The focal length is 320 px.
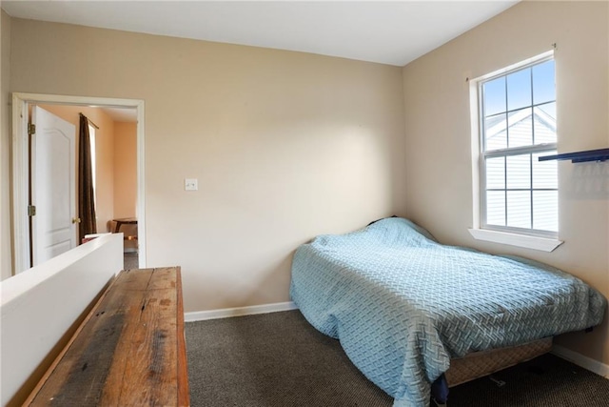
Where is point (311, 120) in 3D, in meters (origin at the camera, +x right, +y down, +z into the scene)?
(0.07, -0.85, 3.23)

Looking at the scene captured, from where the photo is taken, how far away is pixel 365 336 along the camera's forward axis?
71.8 inches

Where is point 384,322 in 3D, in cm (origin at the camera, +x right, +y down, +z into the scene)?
(43, 63, 168)

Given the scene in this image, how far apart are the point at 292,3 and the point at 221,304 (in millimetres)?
2605

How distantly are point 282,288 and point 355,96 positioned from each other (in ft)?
7.08

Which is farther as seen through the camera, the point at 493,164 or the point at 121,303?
the point at 493,164

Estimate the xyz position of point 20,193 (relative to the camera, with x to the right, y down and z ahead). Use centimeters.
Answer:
(-218, -8, 242)

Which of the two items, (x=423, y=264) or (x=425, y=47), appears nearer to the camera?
(x=423, y=264)

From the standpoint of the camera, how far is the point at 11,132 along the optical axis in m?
2.40

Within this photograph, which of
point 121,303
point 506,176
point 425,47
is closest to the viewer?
point 121,303

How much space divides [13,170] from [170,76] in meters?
1.40

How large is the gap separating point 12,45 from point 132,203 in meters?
3.92

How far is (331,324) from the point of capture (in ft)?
7.42

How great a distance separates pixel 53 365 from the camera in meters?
0.96

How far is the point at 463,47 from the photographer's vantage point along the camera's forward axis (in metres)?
2.82

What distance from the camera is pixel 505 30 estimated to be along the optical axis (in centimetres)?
246

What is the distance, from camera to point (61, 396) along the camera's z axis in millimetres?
812

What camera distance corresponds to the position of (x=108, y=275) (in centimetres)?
173

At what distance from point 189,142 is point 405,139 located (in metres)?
2.34

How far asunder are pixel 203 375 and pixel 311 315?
902mm

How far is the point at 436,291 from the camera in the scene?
5.75 feet

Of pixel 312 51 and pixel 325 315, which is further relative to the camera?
pixel 312 51

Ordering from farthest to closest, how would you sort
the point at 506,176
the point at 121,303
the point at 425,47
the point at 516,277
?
1. the point at 425,47
2. the point at 506,176
3. the point at 516,277
4. the point at 121,303
